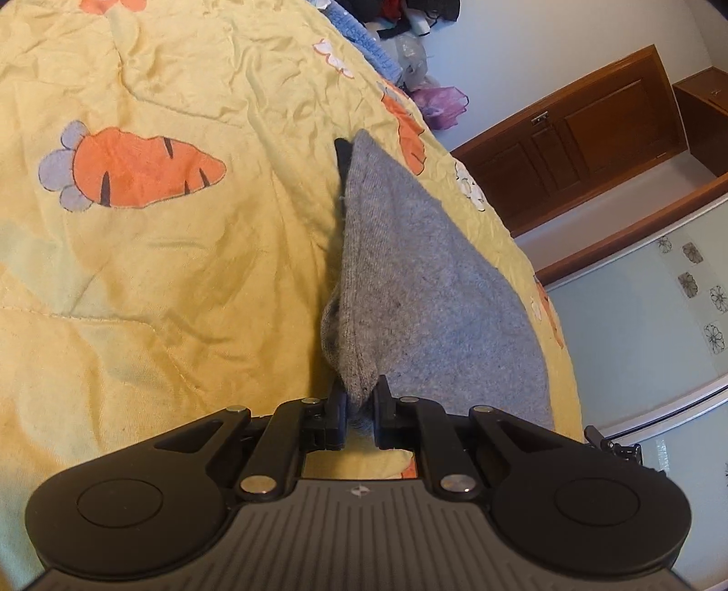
At what distance from the camera does the yellow quilt at pixel (159,273) appear? I need it in millimeters. Leave out the unit. 120
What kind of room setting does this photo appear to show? It looks like an indoor room in a home, with cupboards along the wall.
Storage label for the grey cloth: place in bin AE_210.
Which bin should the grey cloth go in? AE_210
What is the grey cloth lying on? A yellow quilt
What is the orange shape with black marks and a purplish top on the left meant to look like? A carrot
